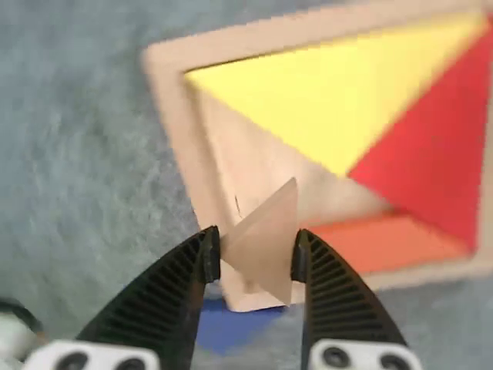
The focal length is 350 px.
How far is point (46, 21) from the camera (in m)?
0.123
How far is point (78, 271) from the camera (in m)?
0.174
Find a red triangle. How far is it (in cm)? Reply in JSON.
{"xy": [424, 166], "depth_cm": 13.8}
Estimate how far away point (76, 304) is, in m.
0.183
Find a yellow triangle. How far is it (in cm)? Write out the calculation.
Location: (329, 96)
Edge pixels: (335, 41), (360, 157)
Size in the image = sqrt((360 - 335)^2 + (157 - 41)^2) = 119 px
True size ≈ 4.4 cm
Distance = focal length * true size / size in the image = 350 * 4.4 / 119 = 12.9 cm
